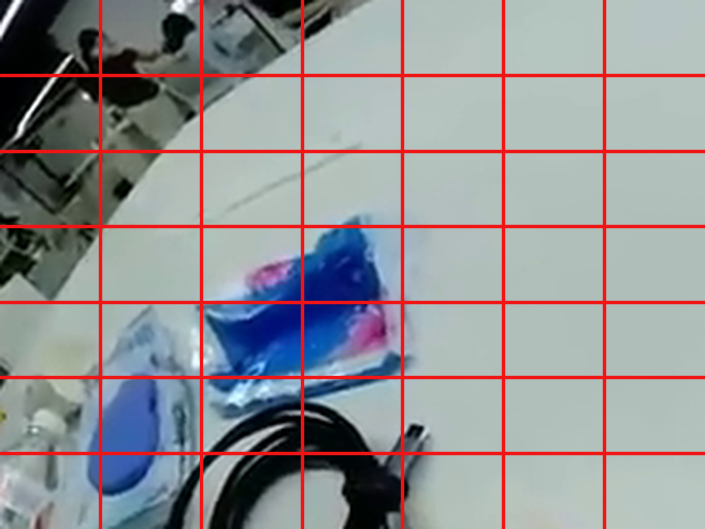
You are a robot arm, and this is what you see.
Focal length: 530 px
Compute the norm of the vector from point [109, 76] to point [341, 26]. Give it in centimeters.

315.3 centimeters

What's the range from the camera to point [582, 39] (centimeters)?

34.5 centimeters

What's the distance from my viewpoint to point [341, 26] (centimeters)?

93.2 centimeters

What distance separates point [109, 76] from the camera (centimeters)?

340.7 centimeters

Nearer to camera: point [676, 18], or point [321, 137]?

Point [676, 18]

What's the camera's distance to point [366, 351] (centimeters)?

25.2 centimeters

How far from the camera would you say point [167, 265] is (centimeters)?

55.6 centimeters

